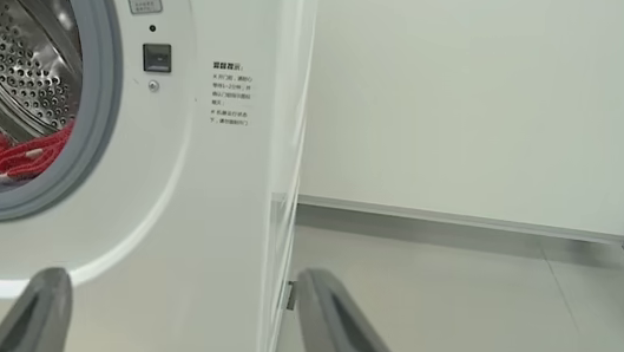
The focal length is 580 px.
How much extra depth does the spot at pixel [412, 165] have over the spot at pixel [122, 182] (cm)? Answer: 61.4
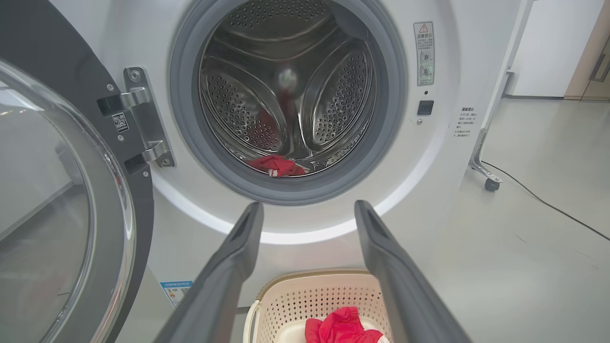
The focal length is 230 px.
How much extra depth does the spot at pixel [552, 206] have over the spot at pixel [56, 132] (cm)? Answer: 66.0
